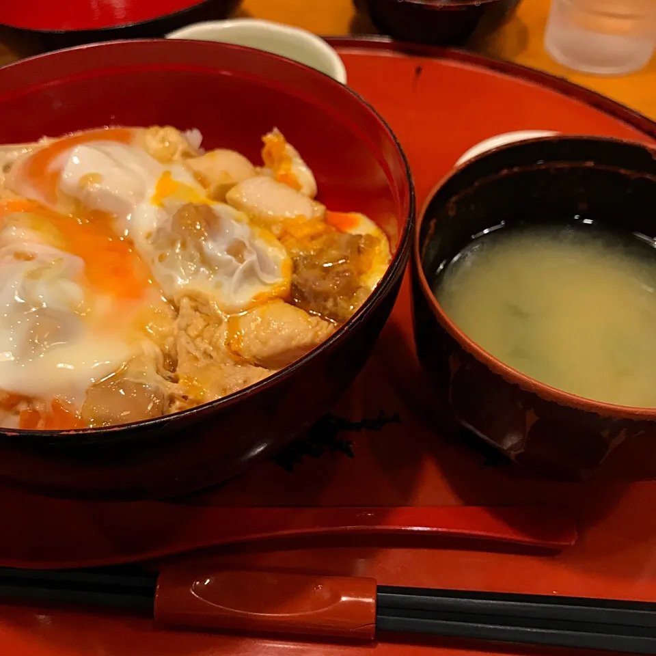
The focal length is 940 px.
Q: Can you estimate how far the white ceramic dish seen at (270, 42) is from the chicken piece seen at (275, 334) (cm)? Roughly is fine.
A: Around 19cm.
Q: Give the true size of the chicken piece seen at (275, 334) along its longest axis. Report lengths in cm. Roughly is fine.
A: Around 4cm.
